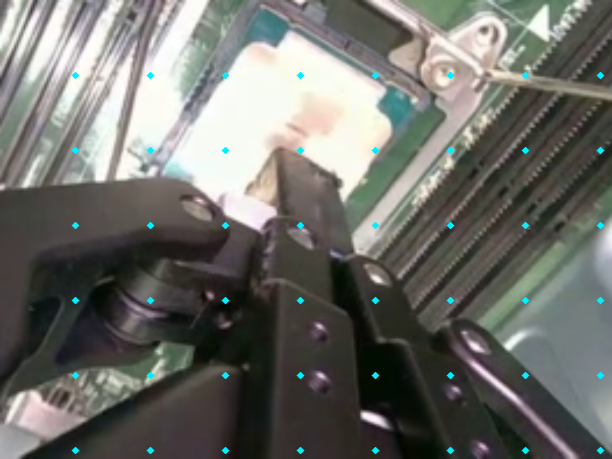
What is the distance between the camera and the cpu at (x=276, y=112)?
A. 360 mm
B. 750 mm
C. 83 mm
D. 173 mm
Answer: D
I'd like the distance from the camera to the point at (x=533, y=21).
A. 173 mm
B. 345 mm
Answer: A
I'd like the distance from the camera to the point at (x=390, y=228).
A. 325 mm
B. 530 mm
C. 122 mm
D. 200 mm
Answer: D
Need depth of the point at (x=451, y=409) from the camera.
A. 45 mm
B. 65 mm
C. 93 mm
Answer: C
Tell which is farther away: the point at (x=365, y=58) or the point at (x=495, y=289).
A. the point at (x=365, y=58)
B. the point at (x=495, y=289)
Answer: B
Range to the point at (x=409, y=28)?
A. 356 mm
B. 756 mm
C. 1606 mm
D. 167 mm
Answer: D
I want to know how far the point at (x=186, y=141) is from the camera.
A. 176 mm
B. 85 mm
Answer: A
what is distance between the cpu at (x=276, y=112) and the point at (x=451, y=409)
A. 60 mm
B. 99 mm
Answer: B
